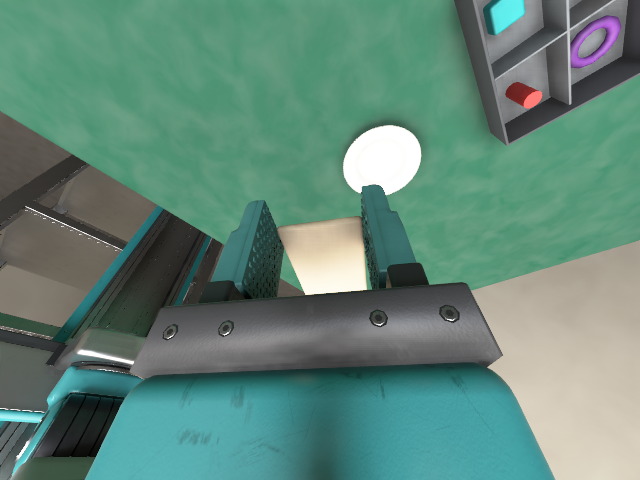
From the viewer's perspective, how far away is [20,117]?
0.326 meters

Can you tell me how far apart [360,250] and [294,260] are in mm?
44

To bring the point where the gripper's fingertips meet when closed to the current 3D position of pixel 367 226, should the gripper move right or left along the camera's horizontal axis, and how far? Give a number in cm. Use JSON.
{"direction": "right", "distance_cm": 2.2}

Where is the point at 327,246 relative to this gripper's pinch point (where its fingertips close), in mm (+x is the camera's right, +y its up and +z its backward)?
(6, -16, -10)

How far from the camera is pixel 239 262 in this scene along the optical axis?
0.092 metres

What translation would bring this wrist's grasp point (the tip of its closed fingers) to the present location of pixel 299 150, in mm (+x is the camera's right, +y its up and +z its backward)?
(-31, 129, -227)

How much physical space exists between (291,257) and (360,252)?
45 millimetres

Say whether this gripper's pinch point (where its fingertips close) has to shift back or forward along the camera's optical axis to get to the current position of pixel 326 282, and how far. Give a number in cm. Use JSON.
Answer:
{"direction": "forward", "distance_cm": 4.0}

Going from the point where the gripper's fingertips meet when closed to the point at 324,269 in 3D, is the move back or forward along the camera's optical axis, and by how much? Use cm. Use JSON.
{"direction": "forward", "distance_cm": 2.8}

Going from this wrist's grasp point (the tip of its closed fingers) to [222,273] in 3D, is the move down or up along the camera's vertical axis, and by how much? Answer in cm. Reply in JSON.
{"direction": "down", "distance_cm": 2.5}

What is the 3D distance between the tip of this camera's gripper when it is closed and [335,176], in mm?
279

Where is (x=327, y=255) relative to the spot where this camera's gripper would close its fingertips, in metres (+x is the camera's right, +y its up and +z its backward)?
(0.006, -0.022, -0.016)

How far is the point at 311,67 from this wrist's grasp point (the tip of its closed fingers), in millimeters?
250

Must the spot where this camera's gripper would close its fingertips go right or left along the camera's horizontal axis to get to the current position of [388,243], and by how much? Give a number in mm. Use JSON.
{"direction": "right", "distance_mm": 27}

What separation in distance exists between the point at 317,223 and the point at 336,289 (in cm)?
7.0

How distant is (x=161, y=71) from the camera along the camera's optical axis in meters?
0.285

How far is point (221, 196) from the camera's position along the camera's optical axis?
42.4 centimetres

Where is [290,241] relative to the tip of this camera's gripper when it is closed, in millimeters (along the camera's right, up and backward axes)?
(-17, -13, -7)

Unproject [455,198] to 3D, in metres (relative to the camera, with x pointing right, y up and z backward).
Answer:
(0.250, 0.077, -0.422)

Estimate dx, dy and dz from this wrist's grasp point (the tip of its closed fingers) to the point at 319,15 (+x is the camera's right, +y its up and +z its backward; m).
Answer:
(0.001, 0.231, -0.117)
